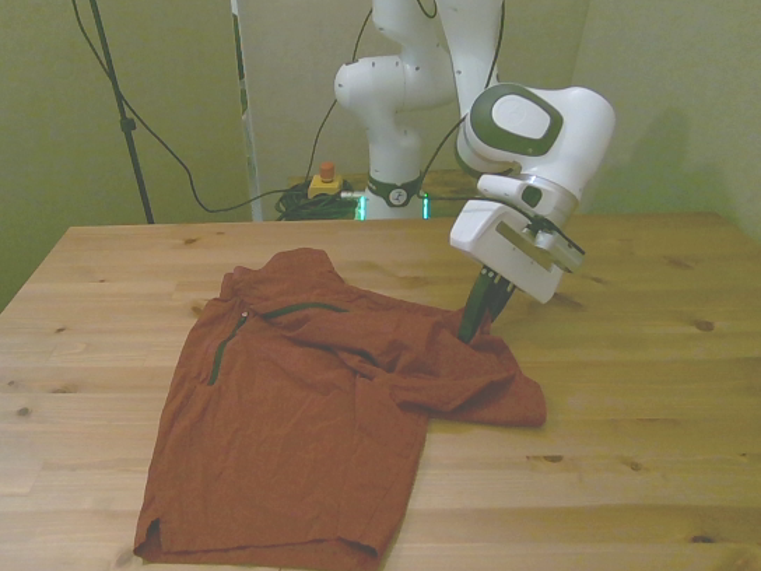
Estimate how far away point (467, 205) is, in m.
0.65
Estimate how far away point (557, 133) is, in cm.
65.1
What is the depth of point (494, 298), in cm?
69.5
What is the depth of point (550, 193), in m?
0.65
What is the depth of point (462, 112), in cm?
79.7
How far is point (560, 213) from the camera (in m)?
0.65
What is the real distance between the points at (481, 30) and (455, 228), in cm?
31.3
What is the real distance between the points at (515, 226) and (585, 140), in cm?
13.0
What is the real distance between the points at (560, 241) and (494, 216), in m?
0.17
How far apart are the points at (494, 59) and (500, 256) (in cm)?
31.3
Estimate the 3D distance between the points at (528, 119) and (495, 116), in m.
0.04
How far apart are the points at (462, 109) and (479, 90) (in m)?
0.04
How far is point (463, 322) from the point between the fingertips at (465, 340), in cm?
2.5
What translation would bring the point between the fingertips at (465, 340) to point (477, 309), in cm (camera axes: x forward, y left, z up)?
-1.9, -1.1, 4.1
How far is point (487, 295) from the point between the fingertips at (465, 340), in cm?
6.6
